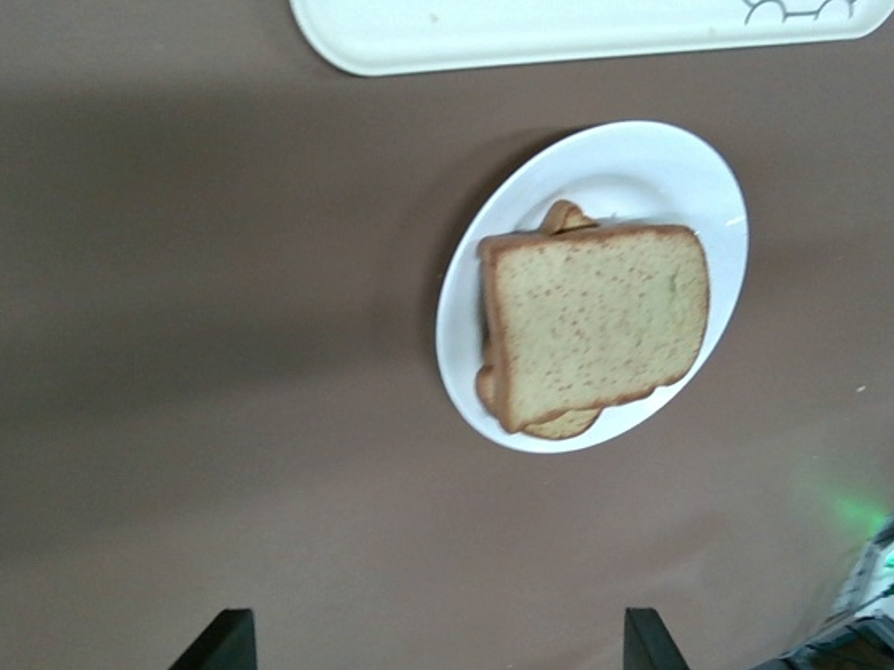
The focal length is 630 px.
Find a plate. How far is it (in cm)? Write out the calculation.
Location: (680, 155)
Opposite edges: (476, 431), (706, 143)
Span in pixels = √((706 - 476)² + (431 - 143)²) = 369 px
Actual span ≈ 22.1 cm
Depth = focal length · actual span / span in pixels = 630 · 22.1 / 369 = 37.7 cm
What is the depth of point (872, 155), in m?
0.47
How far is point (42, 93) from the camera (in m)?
0.25
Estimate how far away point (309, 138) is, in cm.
30.3
